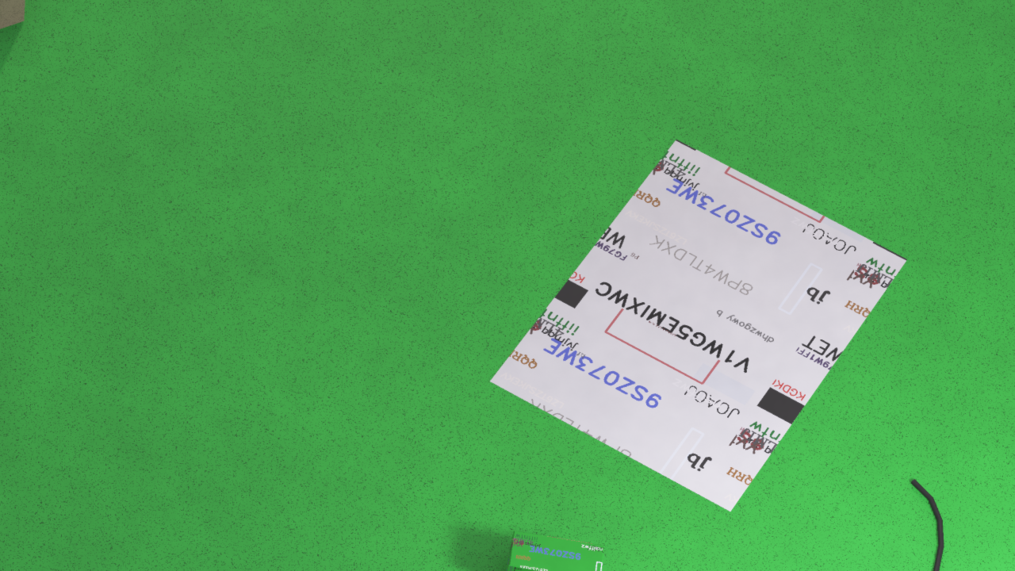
distance from the surface at [557, 350] to the surface at [61, 286] is roughly 0.4 meters
The surface at [978, 18] and the surface at [384, 139] sit about 0.5 meters from each other.
From the lens, the surface at [520, 389] is about 3.3 meters away.
The estimated distance from the surface at [651, 256] to the surface at [208, 104] is 0.4 meters.
Seen from the camera, the surface at [208, 104] lies at a depth of 3.4 meters.
